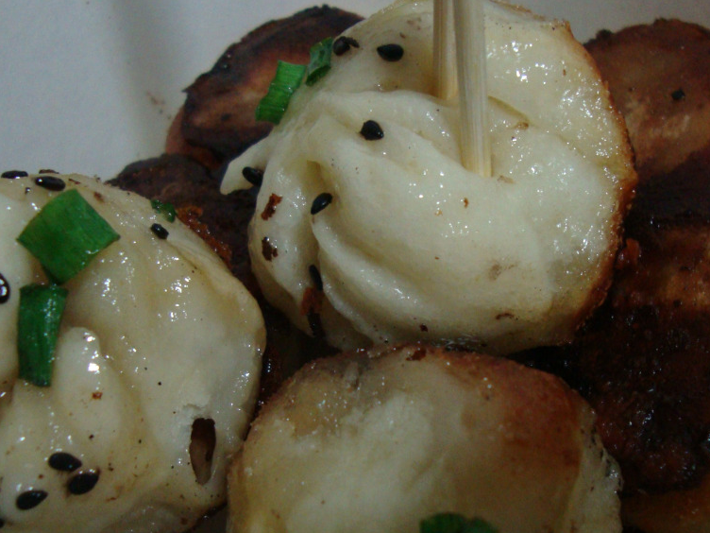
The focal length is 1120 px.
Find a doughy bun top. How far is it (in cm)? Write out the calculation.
Pixel: (430, 202)
Endpoints: (252, 234), (629, 147)
Span in the image = √((629 - 252)² + (234 - 147)²) = 387 px
Actual span ≈ 4.5 cm
Distance from the camera = focal length · actual span / span in the image = 1120 · 4.5 / 387 = 13.0 cm
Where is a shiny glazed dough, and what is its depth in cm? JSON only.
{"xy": [102, 375], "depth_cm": 12.3}
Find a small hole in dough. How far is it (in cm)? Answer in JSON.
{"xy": [202, 447], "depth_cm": 13.4}
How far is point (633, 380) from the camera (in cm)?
13.2
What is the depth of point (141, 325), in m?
0.127
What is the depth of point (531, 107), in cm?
13.1
